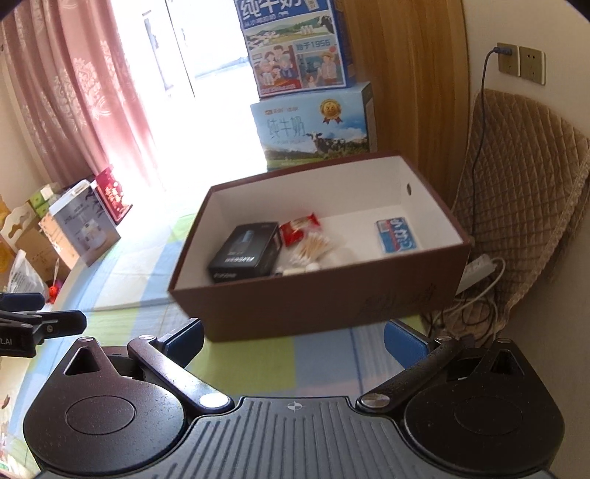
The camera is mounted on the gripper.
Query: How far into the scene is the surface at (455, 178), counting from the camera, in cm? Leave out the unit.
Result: 83.3
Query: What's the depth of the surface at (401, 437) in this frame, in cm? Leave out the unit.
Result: 4.4
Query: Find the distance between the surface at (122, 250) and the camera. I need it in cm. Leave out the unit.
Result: 61.7
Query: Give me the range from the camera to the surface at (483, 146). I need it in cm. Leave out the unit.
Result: 59.0
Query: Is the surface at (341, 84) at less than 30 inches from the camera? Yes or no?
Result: yes
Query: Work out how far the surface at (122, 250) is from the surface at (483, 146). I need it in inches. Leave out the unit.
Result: 39.9
